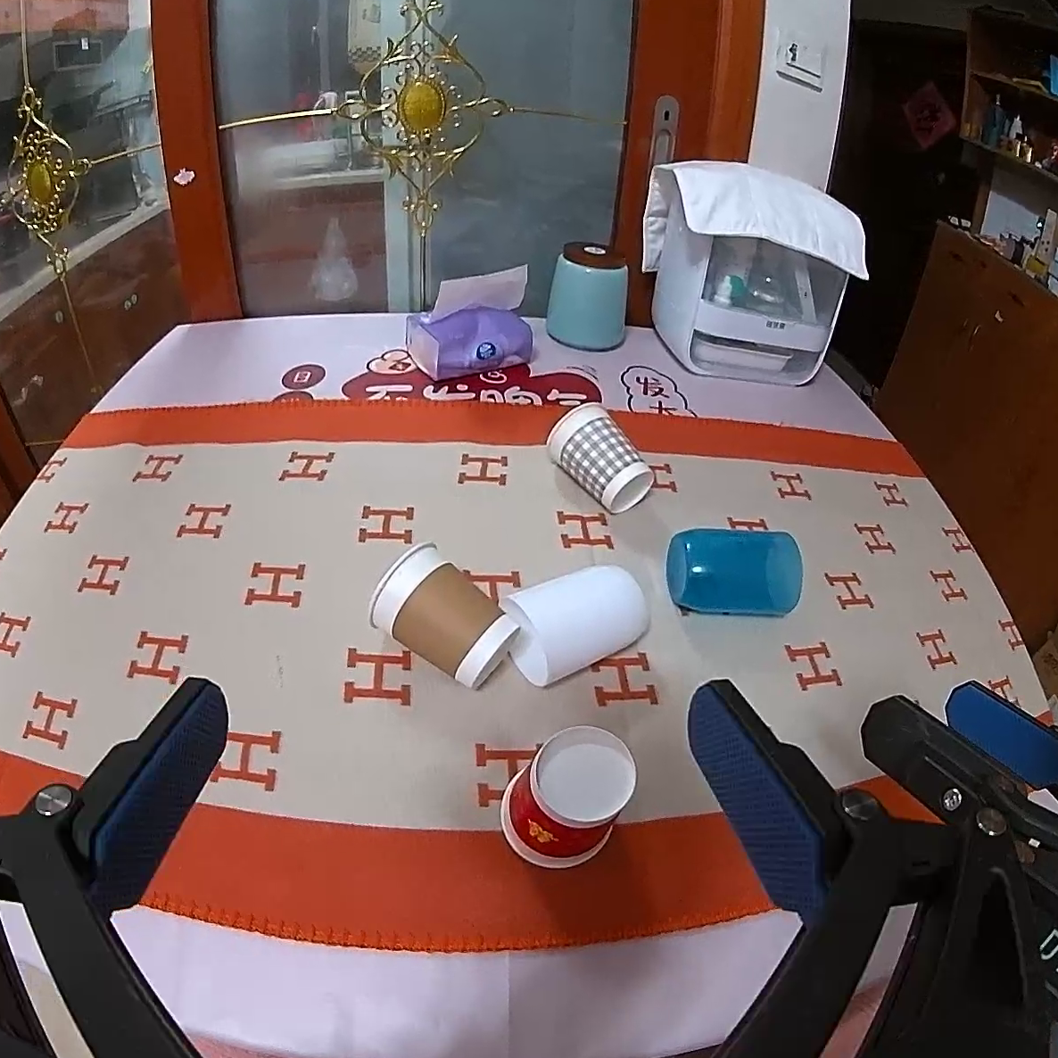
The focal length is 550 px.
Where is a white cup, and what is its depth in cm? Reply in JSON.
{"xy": [579, 625], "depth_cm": 34.2}
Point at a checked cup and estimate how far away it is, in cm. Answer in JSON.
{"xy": [599, 457], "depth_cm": 46.3}
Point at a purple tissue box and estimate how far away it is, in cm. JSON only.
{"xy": [468, 338], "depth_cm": 63.0}
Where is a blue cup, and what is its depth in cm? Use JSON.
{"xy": [734, 573], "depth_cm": 37.7}
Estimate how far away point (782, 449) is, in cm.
57.4
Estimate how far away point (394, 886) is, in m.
0.266
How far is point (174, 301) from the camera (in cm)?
89.7
